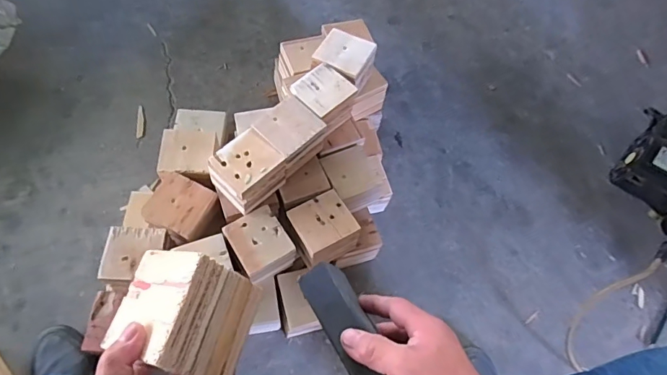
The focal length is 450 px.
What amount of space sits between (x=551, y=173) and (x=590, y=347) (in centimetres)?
37.3

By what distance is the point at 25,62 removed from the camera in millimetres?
1033

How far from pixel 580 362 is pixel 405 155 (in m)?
0.501

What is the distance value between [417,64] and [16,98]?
3.140ft

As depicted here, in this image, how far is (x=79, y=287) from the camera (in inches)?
31.45

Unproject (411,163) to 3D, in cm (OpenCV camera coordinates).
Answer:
(17.1, -5.3, 99.6)

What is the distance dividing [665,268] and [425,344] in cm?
81.1

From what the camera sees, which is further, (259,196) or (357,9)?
(357,9)

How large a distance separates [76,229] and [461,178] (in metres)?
0.798

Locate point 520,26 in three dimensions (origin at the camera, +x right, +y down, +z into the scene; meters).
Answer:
(0.493, -0.427, 1.212)

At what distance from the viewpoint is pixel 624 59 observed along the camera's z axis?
3.976ft

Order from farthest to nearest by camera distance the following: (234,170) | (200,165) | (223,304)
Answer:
(200,165) > (234,170) > (223,304)

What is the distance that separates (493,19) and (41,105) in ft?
3.754

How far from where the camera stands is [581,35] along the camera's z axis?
119.9 cm

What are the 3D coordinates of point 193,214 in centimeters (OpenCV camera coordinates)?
(-22.9, 4.3, 71.8)

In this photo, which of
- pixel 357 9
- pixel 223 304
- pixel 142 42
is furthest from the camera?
pixel 357 9

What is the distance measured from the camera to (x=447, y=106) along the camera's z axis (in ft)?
3.534

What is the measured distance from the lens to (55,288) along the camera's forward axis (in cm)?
79.3

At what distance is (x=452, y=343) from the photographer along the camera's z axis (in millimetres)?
382

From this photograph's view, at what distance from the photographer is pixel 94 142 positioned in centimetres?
93.9

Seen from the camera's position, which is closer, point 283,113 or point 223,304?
point 223,304

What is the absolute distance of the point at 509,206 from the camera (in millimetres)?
967

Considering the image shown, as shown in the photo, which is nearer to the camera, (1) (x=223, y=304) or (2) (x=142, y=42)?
(1) (x=223, y=304)
